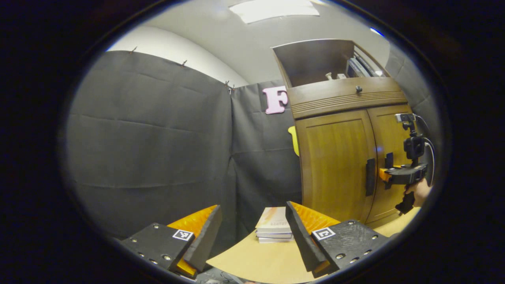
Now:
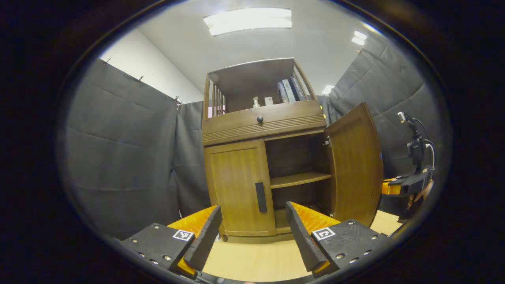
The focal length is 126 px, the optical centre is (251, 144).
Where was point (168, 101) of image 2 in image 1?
[219, 84]
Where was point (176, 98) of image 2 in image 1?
[226, 83]
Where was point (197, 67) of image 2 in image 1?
[240, 55]
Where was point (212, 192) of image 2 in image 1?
[307, 174]
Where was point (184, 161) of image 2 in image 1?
[246, 144]
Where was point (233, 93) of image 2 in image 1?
[297, 72]
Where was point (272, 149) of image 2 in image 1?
hidden
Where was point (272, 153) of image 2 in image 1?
hidden
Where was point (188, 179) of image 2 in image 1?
[252, 164]
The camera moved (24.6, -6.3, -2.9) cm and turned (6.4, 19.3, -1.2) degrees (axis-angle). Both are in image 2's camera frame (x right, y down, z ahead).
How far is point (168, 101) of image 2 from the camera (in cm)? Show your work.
In image 1: (219, 84)
Lens distortion: too large to triangulate
Depth by eye ≈ 122.5 cm
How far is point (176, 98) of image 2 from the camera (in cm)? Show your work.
In image 1: (226, 83)
Lens distortion: too large to triangulate
Depth by eye ≈ 139.5 cm
